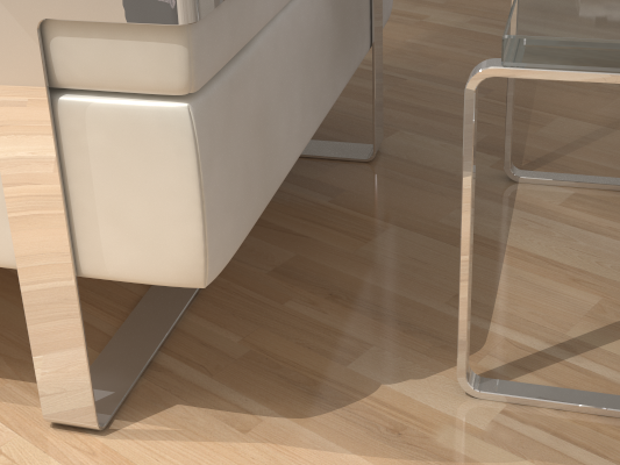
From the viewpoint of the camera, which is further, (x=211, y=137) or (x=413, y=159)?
(x=413, y=159)

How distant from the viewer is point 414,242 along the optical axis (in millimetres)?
1385

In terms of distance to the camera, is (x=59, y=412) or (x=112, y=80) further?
(x=59, y=412)

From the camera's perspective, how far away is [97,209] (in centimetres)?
93

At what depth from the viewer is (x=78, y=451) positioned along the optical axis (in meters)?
1.04

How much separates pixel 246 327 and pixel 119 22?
0.49 meters

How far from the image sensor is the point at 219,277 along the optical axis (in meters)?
1.32

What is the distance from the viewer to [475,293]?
4.16 ft

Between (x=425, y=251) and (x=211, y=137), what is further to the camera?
(x=425, y=251)

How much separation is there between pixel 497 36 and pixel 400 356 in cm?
117

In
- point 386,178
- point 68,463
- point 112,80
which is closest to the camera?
point 112,80

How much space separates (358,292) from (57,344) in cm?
41

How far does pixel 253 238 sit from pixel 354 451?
0.45m

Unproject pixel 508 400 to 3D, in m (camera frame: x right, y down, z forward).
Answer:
(0.21, 0.17, 1.08)

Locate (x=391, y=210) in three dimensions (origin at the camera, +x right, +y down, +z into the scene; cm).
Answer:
(12, -3, 147)

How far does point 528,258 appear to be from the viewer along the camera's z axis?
1336mm

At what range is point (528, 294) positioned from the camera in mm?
1262

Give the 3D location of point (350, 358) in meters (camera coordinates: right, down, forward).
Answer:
(0.05, 0.14, 1.16)

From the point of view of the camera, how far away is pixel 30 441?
1.06m

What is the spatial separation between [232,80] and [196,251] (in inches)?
6.3

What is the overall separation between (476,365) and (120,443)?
39 centimetres

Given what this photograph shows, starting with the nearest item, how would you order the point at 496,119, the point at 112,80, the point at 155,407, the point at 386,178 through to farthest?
the point at 112,80, the point at 155,407, the point at 386,178, the point at 496,119

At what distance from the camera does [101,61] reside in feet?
2.80
